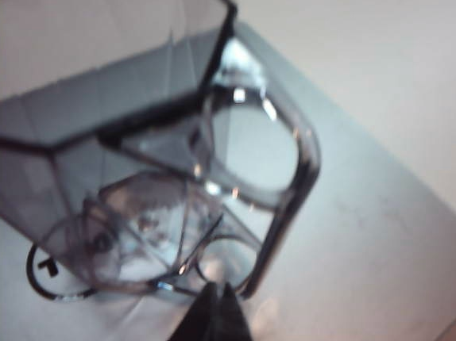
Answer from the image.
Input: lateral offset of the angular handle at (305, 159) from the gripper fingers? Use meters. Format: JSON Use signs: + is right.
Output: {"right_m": 0.036}
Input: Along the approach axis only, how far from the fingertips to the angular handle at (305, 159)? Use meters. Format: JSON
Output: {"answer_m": 0.107}
